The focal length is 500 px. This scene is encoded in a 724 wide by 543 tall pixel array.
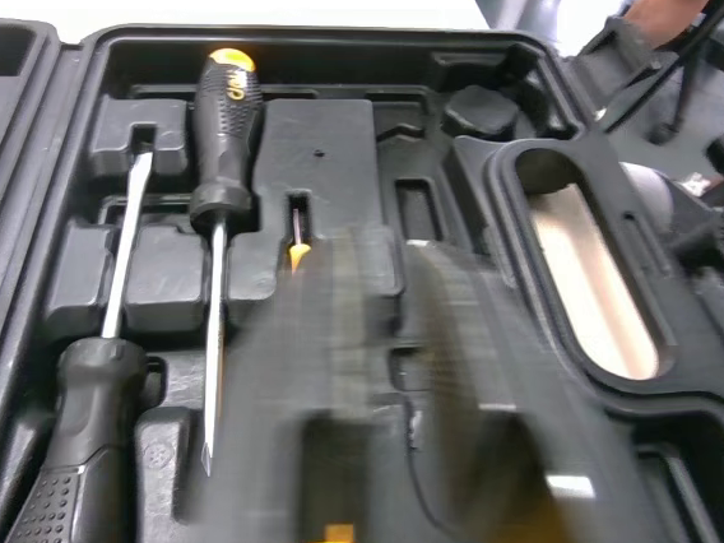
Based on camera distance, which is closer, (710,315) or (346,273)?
(346,273)

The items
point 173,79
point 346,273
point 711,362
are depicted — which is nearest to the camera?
point 346,273

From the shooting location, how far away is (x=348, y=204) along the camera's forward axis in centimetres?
15.2

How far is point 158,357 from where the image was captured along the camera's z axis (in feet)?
0.407

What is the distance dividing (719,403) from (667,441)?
0.054 ft

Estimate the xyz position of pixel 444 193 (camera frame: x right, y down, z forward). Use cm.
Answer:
(2.9, -2.7, 17.6)

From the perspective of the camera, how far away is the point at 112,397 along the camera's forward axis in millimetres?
106

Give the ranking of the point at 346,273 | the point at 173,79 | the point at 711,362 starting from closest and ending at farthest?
the point at 346,273
the point at 711,362
the point at 173,79

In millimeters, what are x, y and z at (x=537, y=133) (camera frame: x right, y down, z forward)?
(69, -54, 197)

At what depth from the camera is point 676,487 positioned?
130 mm

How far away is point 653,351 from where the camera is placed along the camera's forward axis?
5.51 inches

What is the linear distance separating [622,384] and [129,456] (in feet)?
0.378

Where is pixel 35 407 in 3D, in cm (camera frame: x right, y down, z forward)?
(-6.9, 2.9, 10.4)

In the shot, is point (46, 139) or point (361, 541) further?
point (46, 139)

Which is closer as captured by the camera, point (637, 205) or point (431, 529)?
point (431, 529)

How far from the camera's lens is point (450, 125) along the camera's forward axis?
195 millimetres

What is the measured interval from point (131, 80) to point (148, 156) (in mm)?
51

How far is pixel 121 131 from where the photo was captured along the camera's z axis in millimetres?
158

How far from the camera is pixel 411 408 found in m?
0.124

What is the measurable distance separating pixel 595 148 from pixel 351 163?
0.089 meters

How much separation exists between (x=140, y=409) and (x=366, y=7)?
241 millimetres

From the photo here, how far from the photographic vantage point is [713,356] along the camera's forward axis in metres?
0.132

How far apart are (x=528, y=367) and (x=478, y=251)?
10.0 cm
